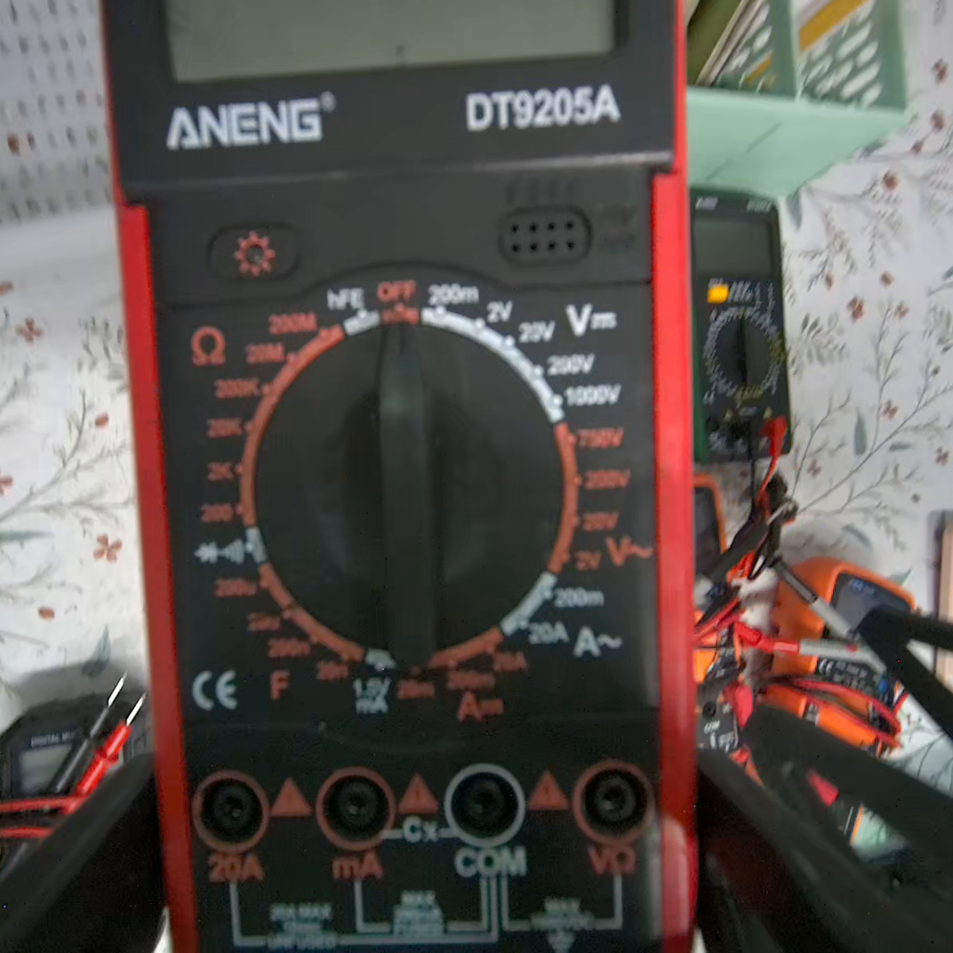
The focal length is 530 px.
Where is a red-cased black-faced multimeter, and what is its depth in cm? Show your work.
Position in the image: (407, 206)
Edges: (139, 479), (691, 469)
Apparent size = √((691 - 139)² + (479 - 469)²) = 552 px
Real size ≈ 7.3 cm
Distance from the camera = focal length · real size / apparent size = 530 · 7.3 / 552 = 7.0 cm
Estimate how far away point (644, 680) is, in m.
0.070
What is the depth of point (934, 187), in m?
0.427
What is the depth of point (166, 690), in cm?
7.1
